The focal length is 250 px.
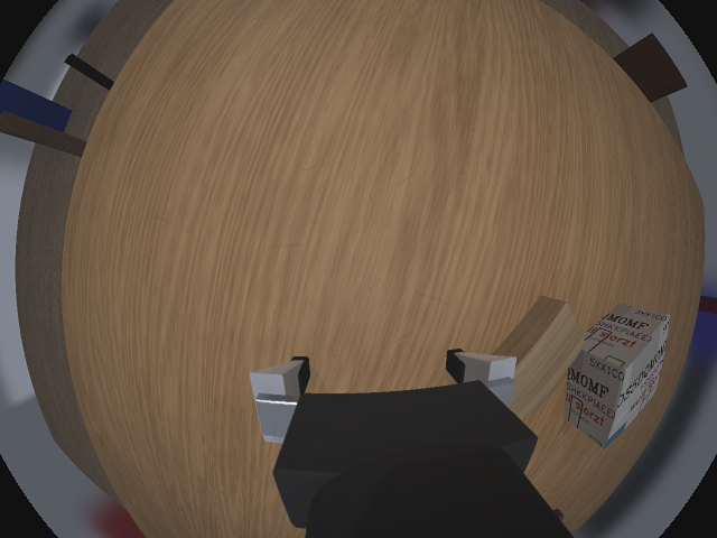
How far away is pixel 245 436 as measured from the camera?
0.467 feet

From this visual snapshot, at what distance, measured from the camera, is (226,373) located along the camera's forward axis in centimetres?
13.9

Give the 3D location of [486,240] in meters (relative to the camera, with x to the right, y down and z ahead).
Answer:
(0.078, -0.017, 0.138)

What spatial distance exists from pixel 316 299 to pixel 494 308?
10.9cm

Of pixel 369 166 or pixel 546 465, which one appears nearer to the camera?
pixel 369 166

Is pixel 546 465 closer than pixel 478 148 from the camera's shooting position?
No

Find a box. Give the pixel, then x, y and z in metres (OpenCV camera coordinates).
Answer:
(608, 369), at (0.171, 0.069, 0.100)

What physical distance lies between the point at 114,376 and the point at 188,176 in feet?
0.639

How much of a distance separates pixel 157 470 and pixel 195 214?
280 mm

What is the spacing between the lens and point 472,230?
0.137 metres

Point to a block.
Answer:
[541, 352]

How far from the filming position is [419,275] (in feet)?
0.452

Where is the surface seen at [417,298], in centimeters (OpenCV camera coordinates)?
(3.3, 1.7, 13.9)

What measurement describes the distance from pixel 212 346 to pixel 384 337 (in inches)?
4.31

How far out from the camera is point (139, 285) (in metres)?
0.133

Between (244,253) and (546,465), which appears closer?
(244,253)

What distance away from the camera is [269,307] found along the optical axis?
136 millimetres

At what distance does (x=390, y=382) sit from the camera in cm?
14.2

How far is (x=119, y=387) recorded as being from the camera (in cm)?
13.7
